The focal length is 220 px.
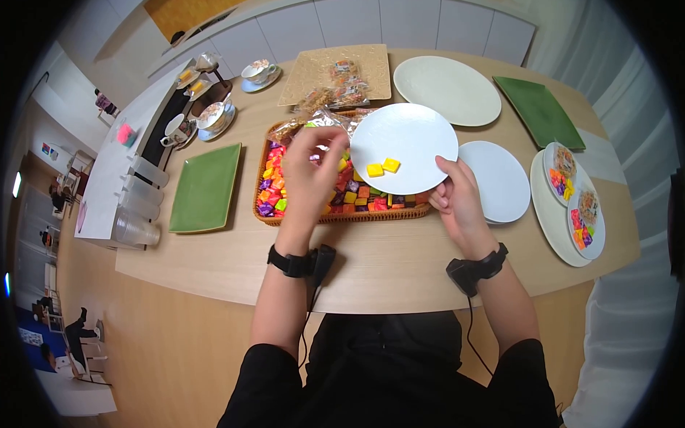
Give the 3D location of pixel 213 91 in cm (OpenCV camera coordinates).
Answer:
(-48.4, -46.8, 64.7)

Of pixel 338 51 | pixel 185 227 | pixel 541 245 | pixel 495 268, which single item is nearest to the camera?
pixel 495 268

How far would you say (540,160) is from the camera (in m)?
0.375

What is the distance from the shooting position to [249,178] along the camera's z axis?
505mm

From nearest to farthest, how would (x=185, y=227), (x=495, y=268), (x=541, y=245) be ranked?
(x=495, y=268) → (x=541, y=245) → (x=185, y=227)

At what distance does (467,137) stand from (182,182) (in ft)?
2.481

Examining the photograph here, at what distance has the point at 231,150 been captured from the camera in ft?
1.696

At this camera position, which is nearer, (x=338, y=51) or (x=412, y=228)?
(x=412, y=228)

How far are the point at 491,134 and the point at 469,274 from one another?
1.201 ft

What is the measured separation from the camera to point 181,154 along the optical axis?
608 millimetres

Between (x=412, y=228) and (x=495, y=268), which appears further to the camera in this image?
(x=412, y=228)

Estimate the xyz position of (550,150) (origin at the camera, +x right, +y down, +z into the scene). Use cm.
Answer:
(52.2, -16.9, 36.0)

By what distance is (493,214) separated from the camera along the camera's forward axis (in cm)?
32.5

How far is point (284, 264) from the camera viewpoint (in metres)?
0.321

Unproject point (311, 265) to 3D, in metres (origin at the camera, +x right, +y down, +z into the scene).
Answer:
(-0.049, 0.081, 0.346)

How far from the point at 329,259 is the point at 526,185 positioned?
0.405m

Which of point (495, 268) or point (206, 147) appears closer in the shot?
point (495, 268)

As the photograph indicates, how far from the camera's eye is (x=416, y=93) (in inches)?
19.46

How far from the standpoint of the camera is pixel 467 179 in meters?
0.271

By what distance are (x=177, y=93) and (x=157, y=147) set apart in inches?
9.08

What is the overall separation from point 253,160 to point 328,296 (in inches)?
14.63

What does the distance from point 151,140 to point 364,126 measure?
0.720 meters

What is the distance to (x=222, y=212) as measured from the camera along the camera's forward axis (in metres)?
0.455
